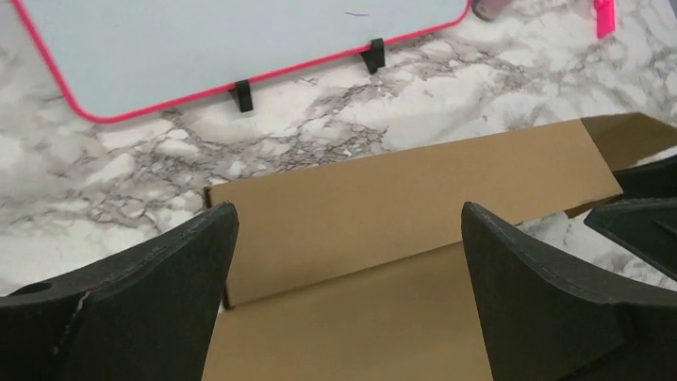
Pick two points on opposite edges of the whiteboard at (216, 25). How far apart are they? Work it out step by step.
True size ≈ 39.6 cm
Edges: (25, 25), (451, 25)
Size in the image = 451 - 25 = 426 px
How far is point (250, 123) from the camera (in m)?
0.403
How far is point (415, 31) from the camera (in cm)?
46.1
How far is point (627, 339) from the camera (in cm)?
5.6
